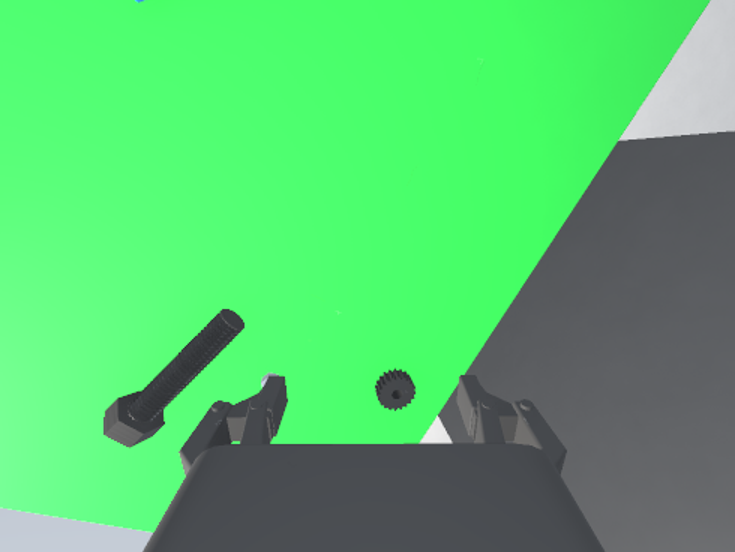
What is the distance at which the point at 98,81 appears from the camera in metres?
0.187

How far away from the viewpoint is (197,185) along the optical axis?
21.1 centimetres

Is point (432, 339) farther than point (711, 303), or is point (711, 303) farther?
point (711, 303)

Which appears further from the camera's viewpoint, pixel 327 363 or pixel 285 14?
pixel 327 363

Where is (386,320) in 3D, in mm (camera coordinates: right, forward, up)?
(15, 264, -36)

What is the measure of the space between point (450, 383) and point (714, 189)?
47.8cm

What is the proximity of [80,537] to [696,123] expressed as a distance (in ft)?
5.890

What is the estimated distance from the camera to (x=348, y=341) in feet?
0.864

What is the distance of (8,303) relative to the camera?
21.2 centimetres

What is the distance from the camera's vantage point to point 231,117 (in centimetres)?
20.3

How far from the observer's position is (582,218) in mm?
630

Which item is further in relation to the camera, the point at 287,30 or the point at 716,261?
the point at 716,261

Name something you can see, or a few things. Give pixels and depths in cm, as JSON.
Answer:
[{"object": "bolt", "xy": [144, 410], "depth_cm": 22.3}, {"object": "gear", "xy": [392, 383], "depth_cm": 26.8}]

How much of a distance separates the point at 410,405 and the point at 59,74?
12.70 inches

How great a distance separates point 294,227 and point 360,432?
18.8 cm

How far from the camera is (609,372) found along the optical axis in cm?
47.1

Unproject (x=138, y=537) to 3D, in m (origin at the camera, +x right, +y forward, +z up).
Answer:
(-0.388, 0.565, -0.445)

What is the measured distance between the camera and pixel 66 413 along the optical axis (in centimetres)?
24.0
